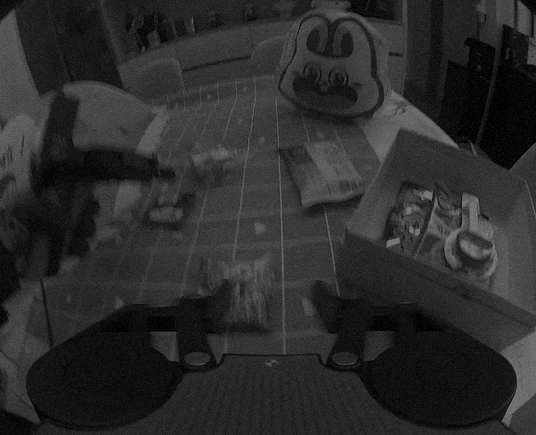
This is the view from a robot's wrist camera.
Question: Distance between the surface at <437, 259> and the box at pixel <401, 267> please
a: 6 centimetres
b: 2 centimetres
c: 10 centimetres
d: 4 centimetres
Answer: a

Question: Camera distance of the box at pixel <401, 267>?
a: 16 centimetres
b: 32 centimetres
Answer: a

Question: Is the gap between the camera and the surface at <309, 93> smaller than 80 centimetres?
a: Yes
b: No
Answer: a

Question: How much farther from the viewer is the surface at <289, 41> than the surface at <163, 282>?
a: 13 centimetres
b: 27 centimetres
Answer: a

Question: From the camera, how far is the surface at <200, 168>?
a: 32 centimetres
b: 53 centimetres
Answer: a

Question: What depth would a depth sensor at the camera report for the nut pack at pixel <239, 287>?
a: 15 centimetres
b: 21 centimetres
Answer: b

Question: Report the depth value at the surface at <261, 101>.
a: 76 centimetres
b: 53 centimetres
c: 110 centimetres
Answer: b

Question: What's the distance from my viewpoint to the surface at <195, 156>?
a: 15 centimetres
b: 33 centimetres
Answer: b

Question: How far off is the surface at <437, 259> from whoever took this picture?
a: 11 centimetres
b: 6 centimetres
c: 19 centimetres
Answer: c

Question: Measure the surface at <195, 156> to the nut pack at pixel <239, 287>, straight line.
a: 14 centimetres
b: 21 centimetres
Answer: b

